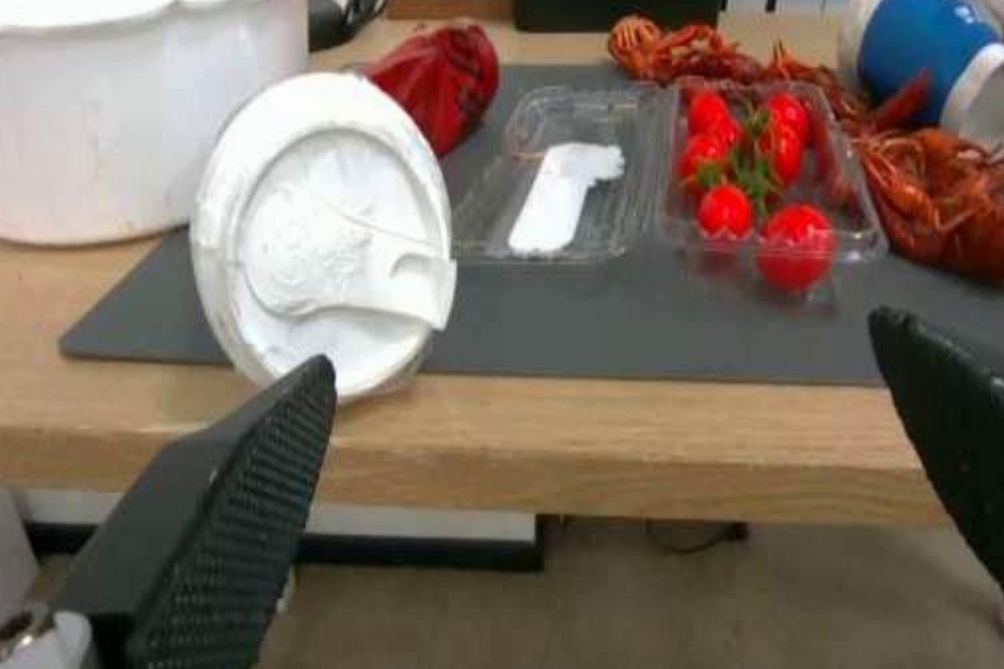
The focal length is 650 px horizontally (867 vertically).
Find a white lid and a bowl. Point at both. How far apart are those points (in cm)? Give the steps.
White lid: at (320, 228), depth ≈ 21.2 cm
Bowl: at (77, 80), depth ≈ 29.8 cm
Offset across the image ≈ 15.5 cm
Depth offset = 29.8 - 21.2 = 8.6 cm
Total distance = √(offset across the image² + depth offset²) = √(15.5² + 8.6²) = 17.7 cm
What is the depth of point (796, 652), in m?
1.059
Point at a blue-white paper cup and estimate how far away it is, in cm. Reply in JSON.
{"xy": [910, 23], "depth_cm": 42.2}
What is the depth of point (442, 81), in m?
0.413
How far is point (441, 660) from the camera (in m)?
1.054
